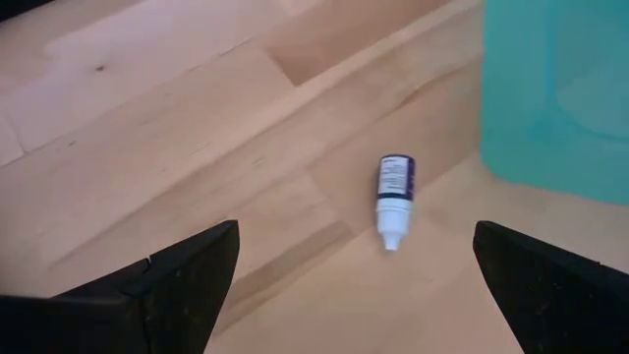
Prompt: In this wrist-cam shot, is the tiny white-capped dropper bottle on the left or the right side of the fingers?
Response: Looks like right.

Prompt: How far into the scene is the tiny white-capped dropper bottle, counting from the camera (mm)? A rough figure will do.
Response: It's roughly 154 mm from the lens.

